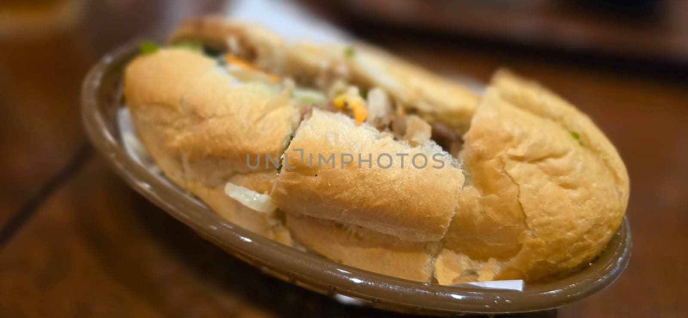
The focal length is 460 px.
(1) Tell me how wide the banh mi sandwich is. Use metres.
Solution: Approx. 0.078 m.
(2) Can u tell how long the banh mi sandwich is
Use metres.
Solution: Approx. 0.190 m.
(3) For the log: distance between the white vegetable filling at <250, 198> and the banh mi sandwich at <378, 154> in metres?
Solution: Approx. 0.051 m.
